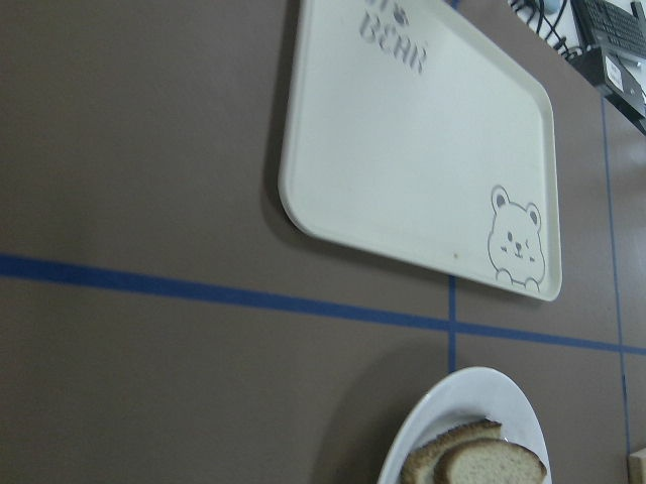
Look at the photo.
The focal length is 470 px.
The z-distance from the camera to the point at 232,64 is 29 centimetres.
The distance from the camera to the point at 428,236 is 39 centimetres.
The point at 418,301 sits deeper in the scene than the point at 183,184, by 12 centimetres.
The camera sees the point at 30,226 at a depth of 21 centimetres.
